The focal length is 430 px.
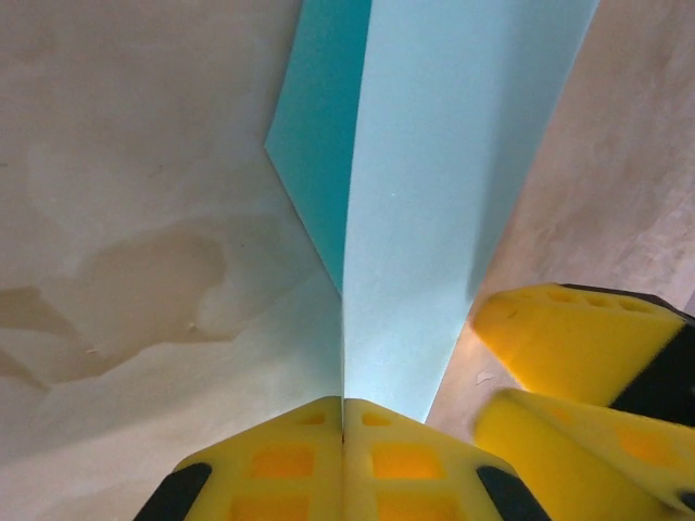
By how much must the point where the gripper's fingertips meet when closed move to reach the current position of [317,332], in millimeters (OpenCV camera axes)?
(-7, -17, 17)

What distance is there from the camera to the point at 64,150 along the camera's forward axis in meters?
0.061

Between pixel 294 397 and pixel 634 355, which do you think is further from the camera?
pixel 634 355

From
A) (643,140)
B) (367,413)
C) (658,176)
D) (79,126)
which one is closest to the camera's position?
(79,126)

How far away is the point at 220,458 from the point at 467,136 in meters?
0.097

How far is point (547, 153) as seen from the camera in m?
0.147

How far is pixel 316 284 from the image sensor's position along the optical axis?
0.340 ft

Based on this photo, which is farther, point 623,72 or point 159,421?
point 623,72

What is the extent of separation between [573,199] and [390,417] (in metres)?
0.141

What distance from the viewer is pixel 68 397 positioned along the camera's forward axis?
0.251 ft

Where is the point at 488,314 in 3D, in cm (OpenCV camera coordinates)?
(5.3, 1.8, 15.4)

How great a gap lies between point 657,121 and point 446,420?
17.1 cm

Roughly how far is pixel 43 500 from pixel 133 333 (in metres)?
0.038

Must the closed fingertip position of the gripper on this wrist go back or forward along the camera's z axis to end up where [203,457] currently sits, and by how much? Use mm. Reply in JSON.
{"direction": "back", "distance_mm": 28}

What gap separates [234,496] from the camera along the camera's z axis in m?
0.057

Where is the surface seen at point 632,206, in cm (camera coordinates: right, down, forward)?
(15.6, -3.1, 22.6)

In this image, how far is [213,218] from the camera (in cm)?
8.0

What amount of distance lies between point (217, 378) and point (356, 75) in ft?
0.235

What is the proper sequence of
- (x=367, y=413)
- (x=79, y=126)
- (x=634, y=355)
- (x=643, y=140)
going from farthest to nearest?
(x=643, y=140), (x=634, y=355), (x=367, y=413), (x=79, y=126)

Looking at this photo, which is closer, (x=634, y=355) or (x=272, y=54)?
(x=272, y=54)

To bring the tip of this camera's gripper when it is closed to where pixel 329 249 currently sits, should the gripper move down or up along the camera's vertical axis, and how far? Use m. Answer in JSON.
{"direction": "up", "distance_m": 0.038}

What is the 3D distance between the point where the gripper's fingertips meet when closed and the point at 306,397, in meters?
0.028

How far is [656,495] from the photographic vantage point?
2.71 inches

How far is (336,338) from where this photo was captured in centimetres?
11.6

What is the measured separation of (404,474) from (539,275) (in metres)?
0.139

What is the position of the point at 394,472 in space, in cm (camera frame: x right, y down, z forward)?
(0.9, 3.5, 7.2)

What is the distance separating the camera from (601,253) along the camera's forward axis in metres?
0.225
